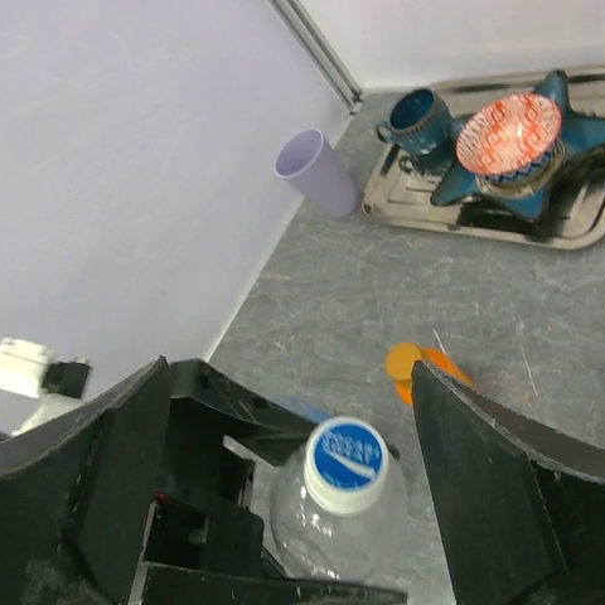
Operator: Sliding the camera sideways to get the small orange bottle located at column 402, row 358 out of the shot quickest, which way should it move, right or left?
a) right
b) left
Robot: b
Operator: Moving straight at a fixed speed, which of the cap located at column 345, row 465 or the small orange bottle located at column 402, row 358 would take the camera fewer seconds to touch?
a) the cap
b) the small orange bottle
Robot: a
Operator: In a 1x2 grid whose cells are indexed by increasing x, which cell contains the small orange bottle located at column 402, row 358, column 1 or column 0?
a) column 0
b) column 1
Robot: b
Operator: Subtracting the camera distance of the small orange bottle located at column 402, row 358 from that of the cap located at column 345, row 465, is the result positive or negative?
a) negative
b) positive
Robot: a
